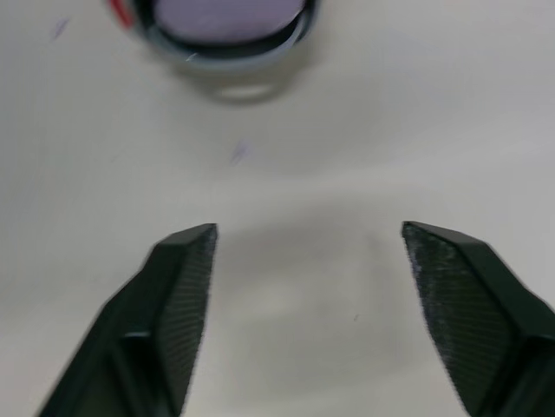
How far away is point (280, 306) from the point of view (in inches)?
4.83

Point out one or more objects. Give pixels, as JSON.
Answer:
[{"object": "purple soap", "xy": [222, 19]}]

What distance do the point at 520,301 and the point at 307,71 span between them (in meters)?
0.121

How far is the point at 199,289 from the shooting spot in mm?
81

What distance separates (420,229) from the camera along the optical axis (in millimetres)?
92

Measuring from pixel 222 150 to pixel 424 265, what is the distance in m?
0.089

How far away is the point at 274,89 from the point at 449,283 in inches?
4.19

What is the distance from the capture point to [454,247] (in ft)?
0.249

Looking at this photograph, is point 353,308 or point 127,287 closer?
point 127,287

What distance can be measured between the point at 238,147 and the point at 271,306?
65 millimetres

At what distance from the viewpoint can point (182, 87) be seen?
14.4cm

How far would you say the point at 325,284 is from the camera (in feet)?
0.413

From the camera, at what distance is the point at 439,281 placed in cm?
8.1

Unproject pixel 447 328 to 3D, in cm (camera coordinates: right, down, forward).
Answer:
(3.8, 2.7, 7.6)

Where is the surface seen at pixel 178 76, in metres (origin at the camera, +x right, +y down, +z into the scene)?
(-0.043, -0.056, 0.144)

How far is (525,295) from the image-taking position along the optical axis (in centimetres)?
6.2
